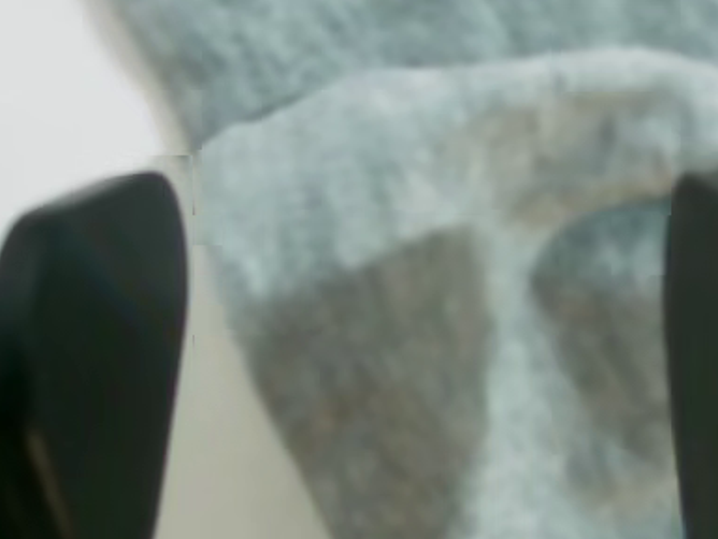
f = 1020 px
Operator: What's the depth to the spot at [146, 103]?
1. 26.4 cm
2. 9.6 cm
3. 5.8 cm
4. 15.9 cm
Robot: 4
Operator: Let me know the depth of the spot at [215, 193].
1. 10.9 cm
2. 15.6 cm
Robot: 2
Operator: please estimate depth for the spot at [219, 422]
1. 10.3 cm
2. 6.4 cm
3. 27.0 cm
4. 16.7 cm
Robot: 4
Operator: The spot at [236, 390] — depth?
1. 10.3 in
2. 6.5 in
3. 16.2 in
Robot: 2
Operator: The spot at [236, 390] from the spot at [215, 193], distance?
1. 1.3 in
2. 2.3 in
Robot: 1
